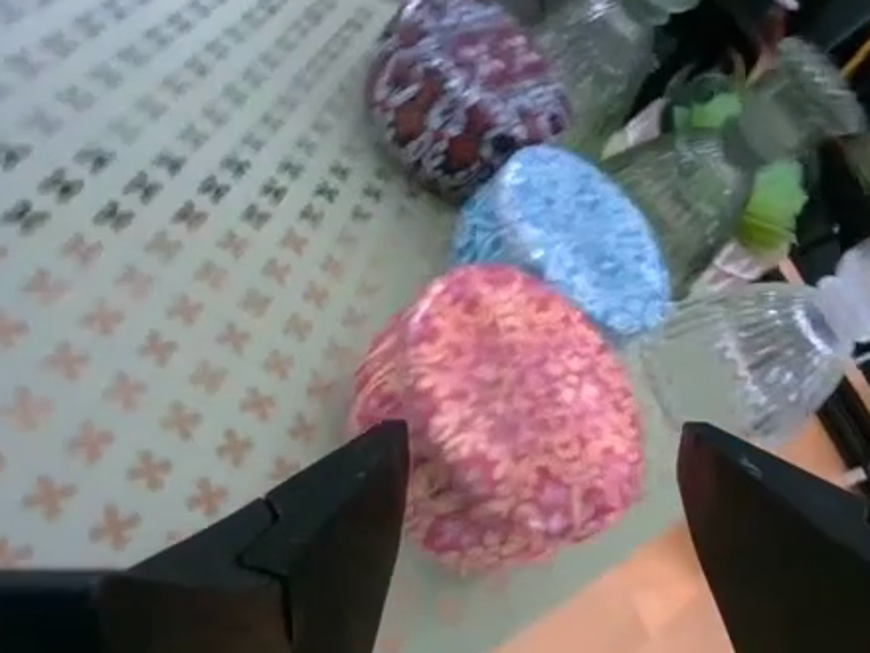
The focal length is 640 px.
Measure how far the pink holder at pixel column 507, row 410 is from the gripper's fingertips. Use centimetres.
2.0
